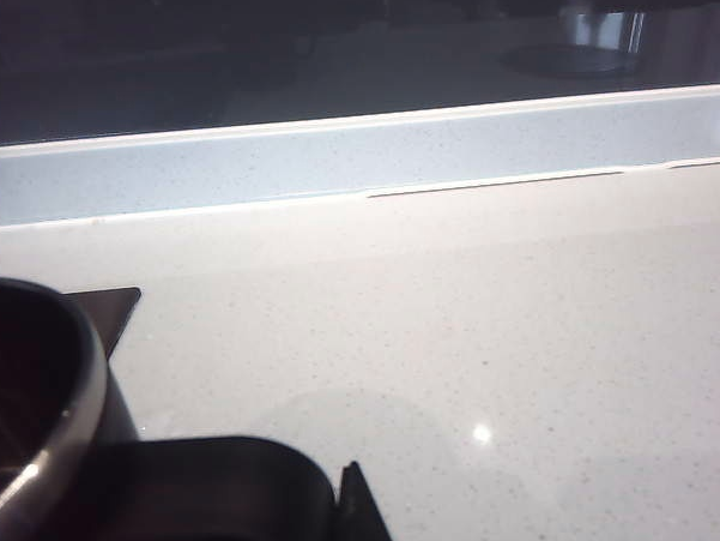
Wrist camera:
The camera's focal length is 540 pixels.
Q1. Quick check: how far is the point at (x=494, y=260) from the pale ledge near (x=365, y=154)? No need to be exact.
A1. 13 cm

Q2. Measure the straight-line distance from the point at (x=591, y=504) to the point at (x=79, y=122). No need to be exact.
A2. 39 cm

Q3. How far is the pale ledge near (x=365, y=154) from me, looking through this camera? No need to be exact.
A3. 39 cm

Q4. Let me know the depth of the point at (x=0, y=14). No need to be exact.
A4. 35 cm

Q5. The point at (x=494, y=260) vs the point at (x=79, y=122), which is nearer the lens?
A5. The point at (x=494, y=260)

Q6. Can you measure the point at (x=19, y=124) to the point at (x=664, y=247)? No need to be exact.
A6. 43 cm

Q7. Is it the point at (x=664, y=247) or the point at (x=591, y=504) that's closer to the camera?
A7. The point at (x=591, y=504)

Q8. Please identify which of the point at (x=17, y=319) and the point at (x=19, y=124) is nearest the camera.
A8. The point at (x=17, y=319)

